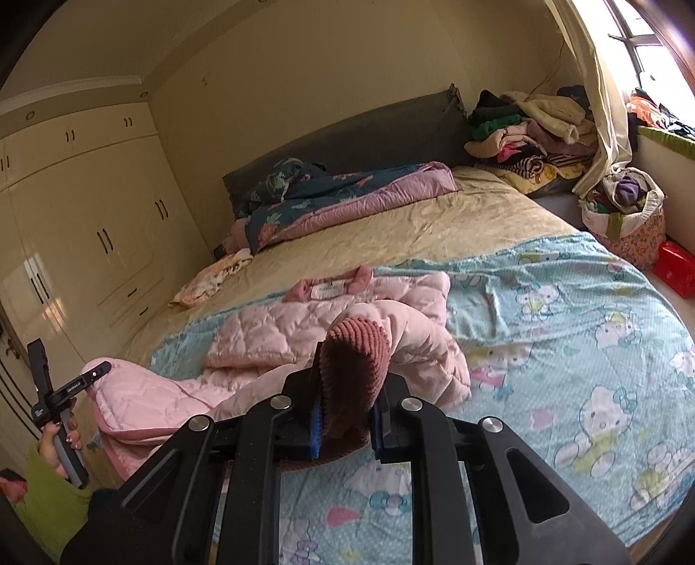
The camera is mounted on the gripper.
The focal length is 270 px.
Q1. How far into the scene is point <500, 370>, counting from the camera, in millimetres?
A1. approximately 309 mm

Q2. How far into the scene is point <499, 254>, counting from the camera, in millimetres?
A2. approximately 558 mm

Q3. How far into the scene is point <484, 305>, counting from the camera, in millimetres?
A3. approximately 446 mm

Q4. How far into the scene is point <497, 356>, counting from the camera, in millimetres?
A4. approximately 333 mm

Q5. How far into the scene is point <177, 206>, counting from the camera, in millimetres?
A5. approximately 2482 mm

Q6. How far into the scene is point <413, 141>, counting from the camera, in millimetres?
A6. approximately 1735 mm

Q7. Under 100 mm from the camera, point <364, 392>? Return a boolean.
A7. true

